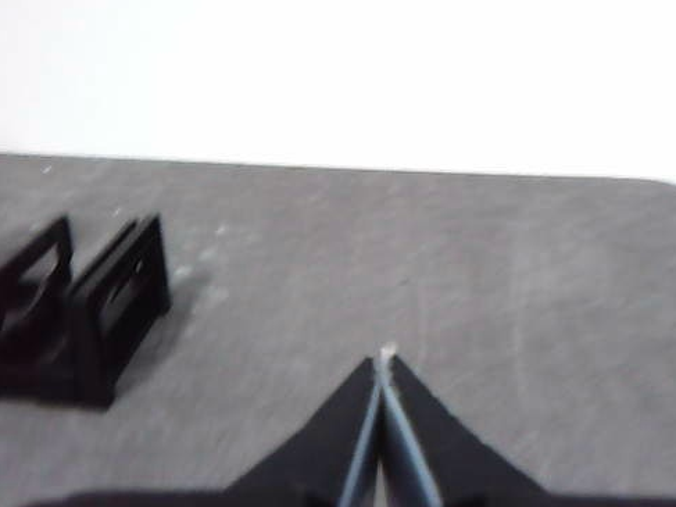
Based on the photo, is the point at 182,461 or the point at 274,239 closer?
the point at 182,461

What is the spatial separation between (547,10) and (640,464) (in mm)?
506

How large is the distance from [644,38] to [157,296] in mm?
580

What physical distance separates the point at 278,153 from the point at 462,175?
223 millimetres

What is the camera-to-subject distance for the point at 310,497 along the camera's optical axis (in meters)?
0.060

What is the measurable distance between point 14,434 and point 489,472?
0.349 meters

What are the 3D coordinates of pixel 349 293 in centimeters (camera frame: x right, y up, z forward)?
(0.9, -3.2, 50.0)

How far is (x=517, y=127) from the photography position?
0.724 meters

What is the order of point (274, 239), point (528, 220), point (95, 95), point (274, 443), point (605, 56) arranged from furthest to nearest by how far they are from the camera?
point (95, 95)
point (605, 56)
point (528, 220)
point (274, 239)
point (274, 443)

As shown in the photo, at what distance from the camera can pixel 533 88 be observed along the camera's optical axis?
703 millimetres

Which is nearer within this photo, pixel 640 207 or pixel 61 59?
pixel 640 207

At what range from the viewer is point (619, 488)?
12.91 inches

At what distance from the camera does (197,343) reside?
1.439ft

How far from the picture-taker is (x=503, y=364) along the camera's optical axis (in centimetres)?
42.1

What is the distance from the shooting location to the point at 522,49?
2.250ft

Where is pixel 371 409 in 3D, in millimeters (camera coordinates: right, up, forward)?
(6, -26, 104)

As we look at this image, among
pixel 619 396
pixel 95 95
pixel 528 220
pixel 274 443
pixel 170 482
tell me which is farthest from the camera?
pixel 95 95

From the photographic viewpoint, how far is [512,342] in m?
0.444

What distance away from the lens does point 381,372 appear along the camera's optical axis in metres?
0.120

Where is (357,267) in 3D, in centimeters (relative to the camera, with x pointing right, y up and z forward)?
(1.7, -1.2, 53.7)

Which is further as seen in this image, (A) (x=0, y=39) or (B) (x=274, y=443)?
(A) (x=0, y=39)

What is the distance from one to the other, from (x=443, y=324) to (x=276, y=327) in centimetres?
12.3

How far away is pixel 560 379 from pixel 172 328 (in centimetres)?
27.0
